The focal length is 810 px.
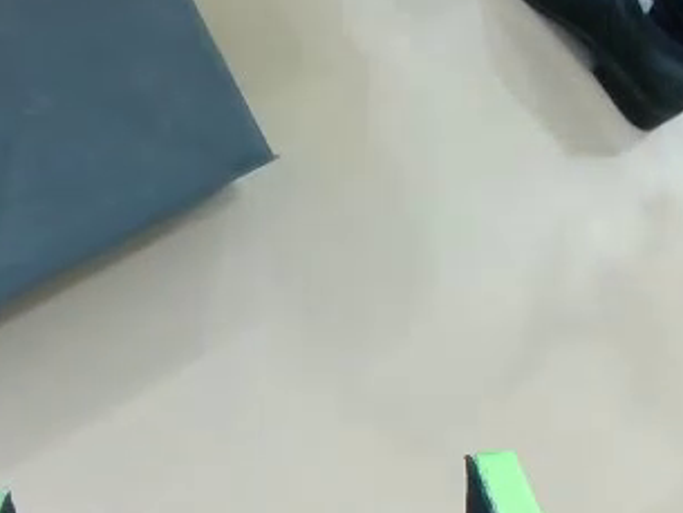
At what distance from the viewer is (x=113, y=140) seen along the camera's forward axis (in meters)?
0.40

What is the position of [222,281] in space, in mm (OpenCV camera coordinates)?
(-69, 14, 474)

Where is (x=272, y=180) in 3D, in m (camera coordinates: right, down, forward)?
(-0.043, -0.048, 0.514)

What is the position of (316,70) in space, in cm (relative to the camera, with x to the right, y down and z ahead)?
(-1.6, -13.0, 56.3)

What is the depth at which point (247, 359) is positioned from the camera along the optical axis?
46.2 cm

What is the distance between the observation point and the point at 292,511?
43.8 centimetres

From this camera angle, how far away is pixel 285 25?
0.57 metres

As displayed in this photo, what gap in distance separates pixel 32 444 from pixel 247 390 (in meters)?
0.12

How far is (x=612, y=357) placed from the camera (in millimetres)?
579

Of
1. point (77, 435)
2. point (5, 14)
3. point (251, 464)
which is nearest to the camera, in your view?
point (5, 14)

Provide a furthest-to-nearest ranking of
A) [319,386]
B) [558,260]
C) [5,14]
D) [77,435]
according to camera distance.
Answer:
1. [558,260]
2. [319,386]
3. [77,435]
4. [5,14]

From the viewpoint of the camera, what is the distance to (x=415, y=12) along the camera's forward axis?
0.63m

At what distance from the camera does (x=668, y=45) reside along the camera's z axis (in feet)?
2.05

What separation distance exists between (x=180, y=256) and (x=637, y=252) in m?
0.37

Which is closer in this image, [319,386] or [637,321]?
[319,386]

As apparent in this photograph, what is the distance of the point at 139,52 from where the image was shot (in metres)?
0.41

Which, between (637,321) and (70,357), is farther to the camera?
(637,321)

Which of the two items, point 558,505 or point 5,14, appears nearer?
point 5,14

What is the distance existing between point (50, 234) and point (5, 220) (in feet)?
0.07

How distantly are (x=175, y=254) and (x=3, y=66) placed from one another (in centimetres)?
15.1

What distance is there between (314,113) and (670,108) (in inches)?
12.66

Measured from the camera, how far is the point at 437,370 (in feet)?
1.68

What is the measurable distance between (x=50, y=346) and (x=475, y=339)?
10.66 inches
